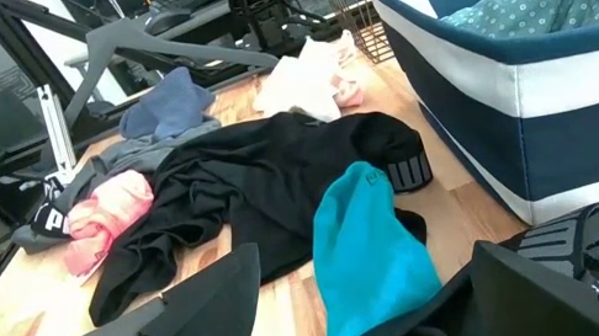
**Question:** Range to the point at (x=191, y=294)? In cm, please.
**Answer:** 7.4 cm

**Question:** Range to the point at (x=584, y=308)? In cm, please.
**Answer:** 6.2 cm

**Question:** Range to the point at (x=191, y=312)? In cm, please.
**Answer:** 6.7 cm

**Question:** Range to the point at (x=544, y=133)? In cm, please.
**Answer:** 17.8 cm

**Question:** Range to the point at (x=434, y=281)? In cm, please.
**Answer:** 21.4 cm

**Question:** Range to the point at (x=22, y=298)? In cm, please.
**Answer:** 41.2 cm

